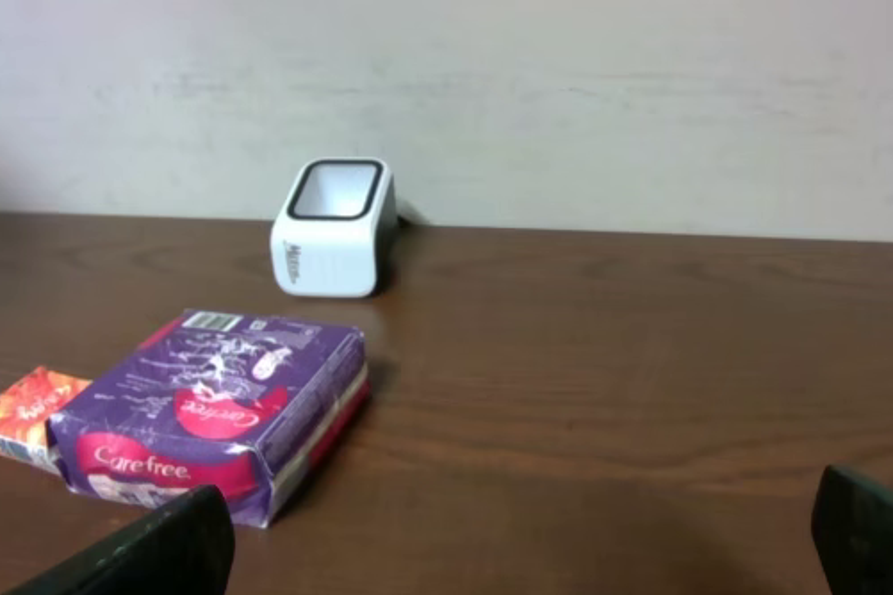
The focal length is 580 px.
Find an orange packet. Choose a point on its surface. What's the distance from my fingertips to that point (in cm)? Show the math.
Where the fingertips would meet: at (508, 530), depth ≈ 9.5 cm
Orange packet: at (22, 414), depth ≈ 31.5 cm
Ahead = object depth − fingertip depth = 31.5 − 9.5 = 22.0 cm
Right of the fingertips ≈ -26.8 cm
Down from the fingertips ≈ 1.8 cm
Total distance = √(ahead² + right² + down²) = √(22.0² + (-26.8)² + 1.8²) = 34.7 cm
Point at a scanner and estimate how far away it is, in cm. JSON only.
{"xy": [334, 228], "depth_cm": 46.1}
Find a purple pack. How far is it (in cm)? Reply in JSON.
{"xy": [214, 419], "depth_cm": 27.5}
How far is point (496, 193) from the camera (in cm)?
59.6
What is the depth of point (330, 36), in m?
0.535
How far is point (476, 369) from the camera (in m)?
0.404
